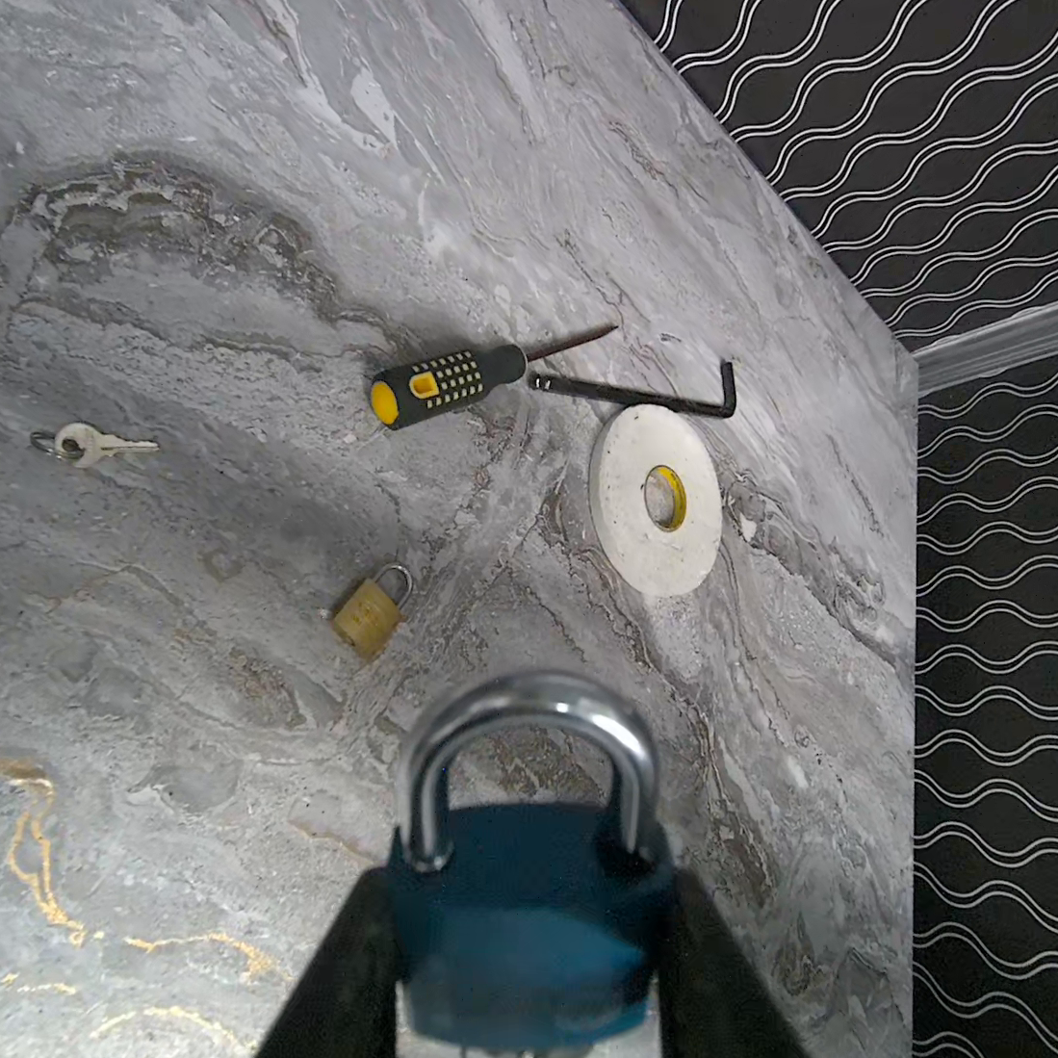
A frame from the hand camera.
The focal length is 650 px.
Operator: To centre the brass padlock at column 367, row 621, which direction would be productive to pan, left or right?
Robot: left
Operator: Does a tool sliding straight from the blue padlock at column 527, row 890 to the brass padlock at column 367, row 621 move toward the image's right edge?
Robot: no
